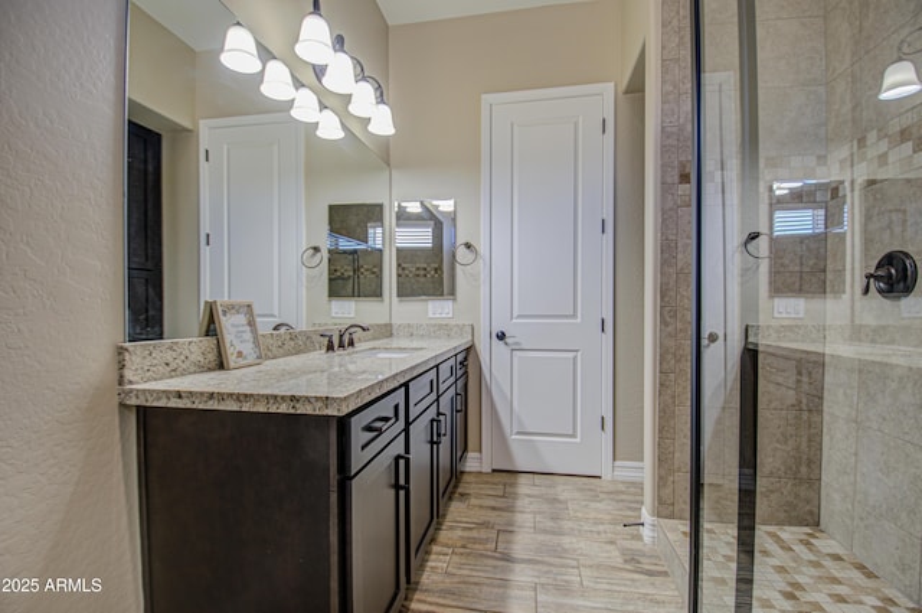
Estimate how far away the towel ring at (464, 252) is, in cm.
268.9
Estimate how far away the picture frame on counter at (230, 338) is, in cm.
139.0
